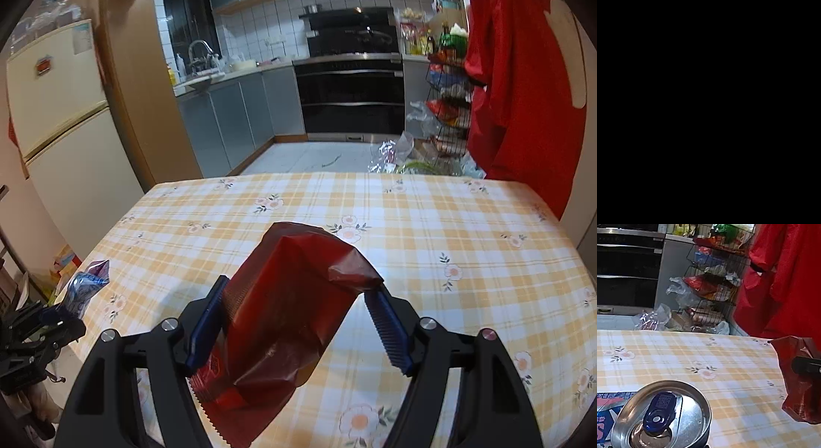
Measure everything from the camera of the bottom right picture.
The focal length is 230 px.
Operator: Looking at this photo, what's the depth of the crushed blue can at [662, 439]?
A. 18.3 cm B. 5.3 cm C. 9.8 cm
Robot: C
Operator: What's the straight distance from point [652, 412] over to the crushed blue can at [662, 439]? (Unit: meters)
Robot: 0.017 m.
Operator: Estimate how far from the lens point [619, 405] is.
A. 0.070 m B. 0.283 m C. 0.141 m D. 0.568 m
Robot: C
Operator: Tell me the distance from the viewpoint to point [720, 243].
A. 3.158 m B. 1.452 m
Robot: B
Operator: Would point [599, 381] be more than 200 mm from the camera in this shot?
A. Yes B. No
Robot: A
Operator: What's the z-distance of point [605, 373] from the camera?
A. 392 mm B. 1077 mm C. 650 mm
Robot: A
